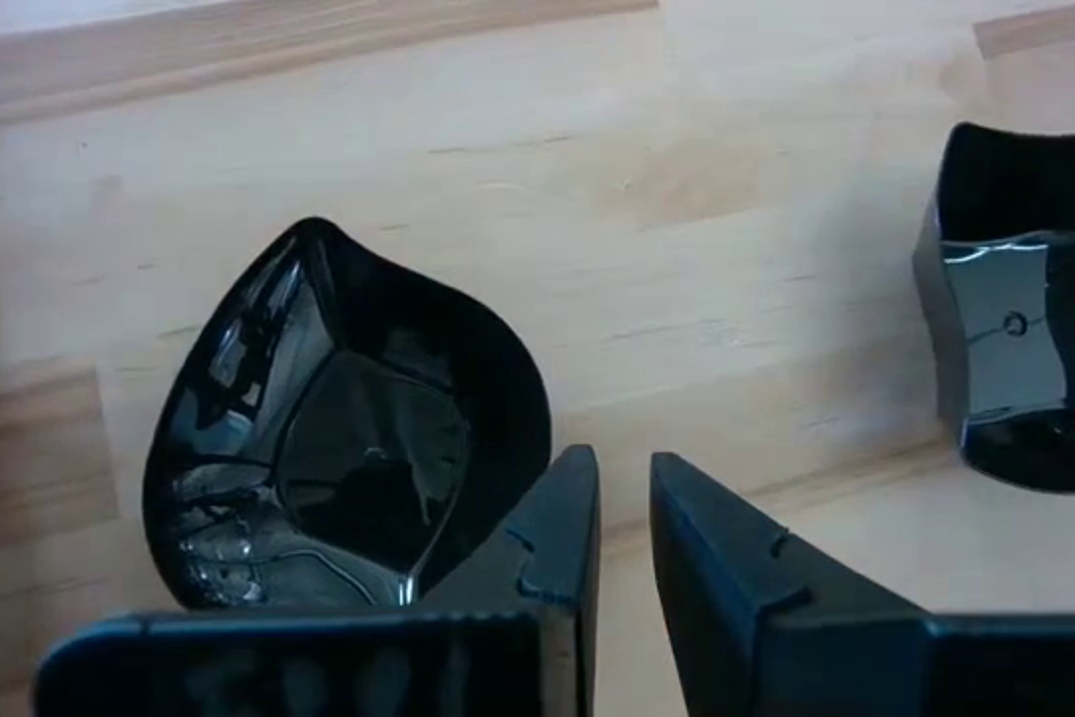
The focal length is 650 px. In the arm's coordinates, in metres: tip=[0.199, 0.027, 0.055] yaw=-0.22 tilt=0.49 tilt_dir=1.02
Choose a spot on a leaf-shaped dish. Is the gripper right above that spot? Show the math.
Leaf-shaped dish: at (329, 457)
Going straight down, the gripper lands at: (573, 463)
Error right in the image ≈ -0.059 m
Error up in the image ≈ 0.002 m
Image right, in the arm's axes = (cos(yaw), sin(yaw)) = (cos(-0.22), sin(-0.22)) = (0.976, -0.218)
Image up, in the arm's axes = (-sin(yaw), cos(yaw)) = (0.218, 0.976)
Move = error right * image right + error up * image up = -0.059 * (0.976, -0.218) + 0.002 * (0.218, 0.976) = (-0.057, 0.015) m
Target = tip + move = (0.199, 0.027) + (-0.057, 0.015) = (0.142, 0.042) m
Distance to move = sqrt((-0.057)^2 + 0.015^2) = 0.059 m
Lined up (within 0.02 m)? 0.059 >= 0.02, so no
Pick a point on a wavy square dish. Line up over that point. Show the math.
Wavy square dish: at (1066, 297)
Going straight down, the gripper lands at: (573, 463)
Error right in the image ≈ 0.146 m
Error up in the image ≈ 0.047 m
Image right, in the arm's axes = (cos(yaw), sin(yaw)) = (cos(-0.22), sin(-0.22)) = (0.976, -0.218)
Image up, in the arm's axes = (-sin(yaw), cos(yaw)) = (0.218, 0.976)
Move = error right * image right + error up * image up = 0.146 * (0.976, -0.218) + 0.047 * (0.218, 0.976) = (0.153, 0.014) m
Target = tip + move = (0.199, 0.027) + (0.153, 0.014) = (0.352, 0.041) m
Distance to move = sqrt(0.153^2 + 0.014^2) = 0.154 m
Already lined up (within 0.02 m)? 0.154 >= 0.02, so no
